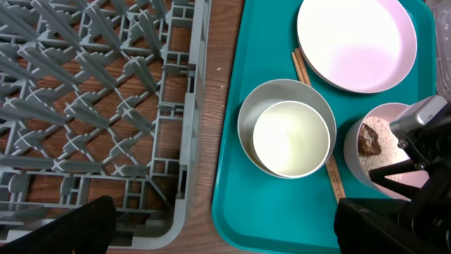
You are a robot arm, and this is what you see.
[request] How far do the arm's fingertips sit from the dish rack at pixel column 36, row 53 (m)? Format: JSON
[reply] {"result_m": 0.246}
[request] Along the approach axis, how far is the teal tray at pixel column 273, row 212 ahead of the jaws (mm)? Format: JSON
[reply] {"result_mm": 147}
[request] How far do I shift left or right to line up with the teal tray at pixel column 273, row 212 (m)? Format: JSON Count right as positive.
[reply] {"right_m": 0.061}
